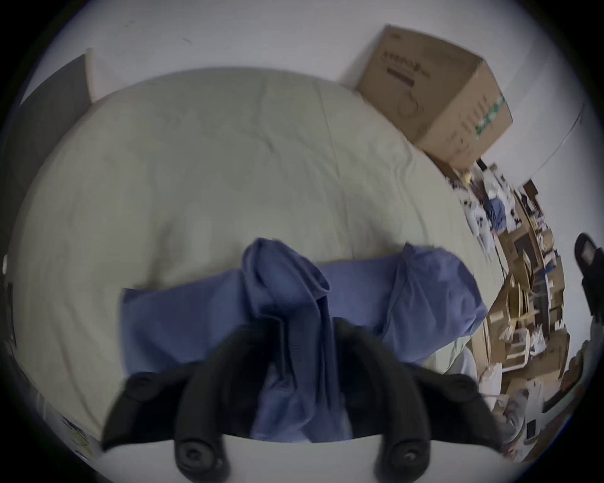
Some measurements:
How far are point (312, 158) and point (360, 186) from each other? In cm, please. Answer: It's about 9.1 centimetres.
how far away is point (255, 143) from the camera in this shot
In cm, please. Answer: It's about 25.6 centimetres away.
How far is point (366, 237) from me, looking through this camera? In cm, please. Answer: Around 22.9 centimetres.
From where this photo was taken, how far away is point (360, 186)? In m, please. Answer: Roughly 0.276 metres from the viewpoint.
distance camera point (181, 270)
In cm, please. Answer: Roughly 14.8 centimetres from the viewpoint.
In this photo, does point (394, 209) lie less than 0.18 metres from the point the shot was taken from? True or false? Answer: False
